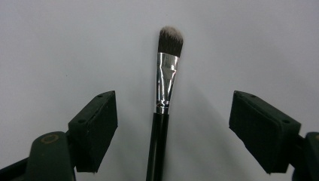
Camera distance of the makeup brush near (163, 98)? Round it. 5 in.
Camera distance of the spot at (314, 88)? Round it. 5 in.
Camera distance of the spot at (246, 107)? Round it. 3 in.
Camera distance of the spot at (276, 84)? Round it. 5 in.
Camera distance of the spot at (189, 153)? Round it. 5 in.
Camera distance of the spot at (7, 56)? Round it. 5 in.
